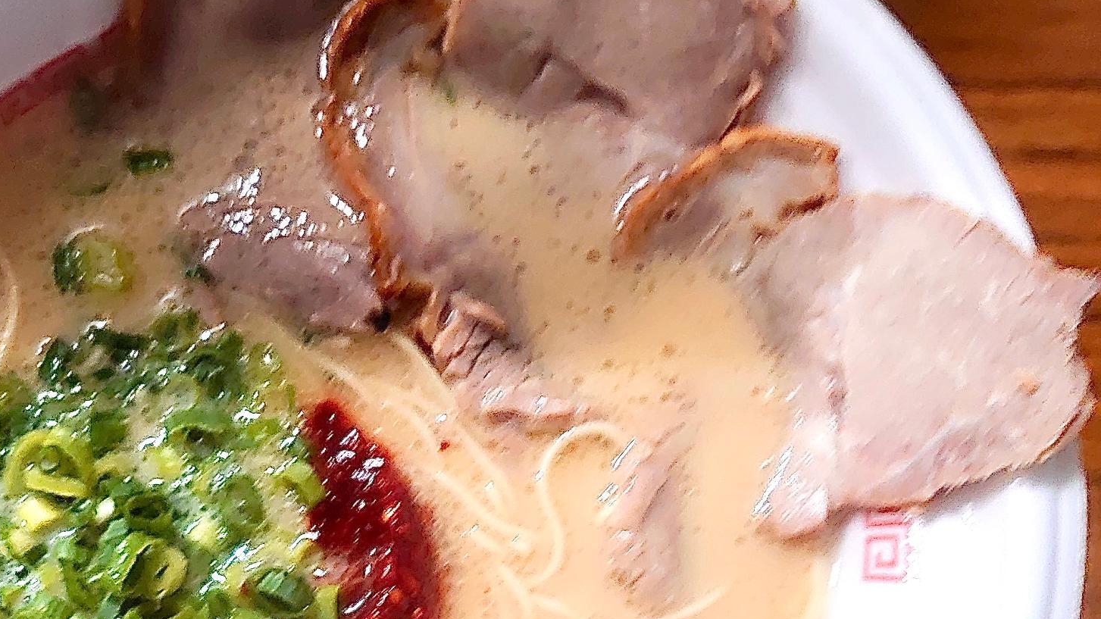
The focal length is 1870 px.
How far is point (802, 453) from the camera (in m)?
0.24
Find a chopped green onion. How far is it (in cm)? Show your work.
Position in the image: (51, 464)
Edges: (7, 463), (95, 466)
Span in pixels = √((95 − 7)² + (466 − 463)²) = 88 px
Physical span ≈ 1.1 cm
Depth = focal length × physical span / span in pixels = 1870 × 1.1 / 88 = 23.4 cm
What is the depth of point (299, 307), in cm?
24.2
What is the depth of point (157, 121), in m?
0.24
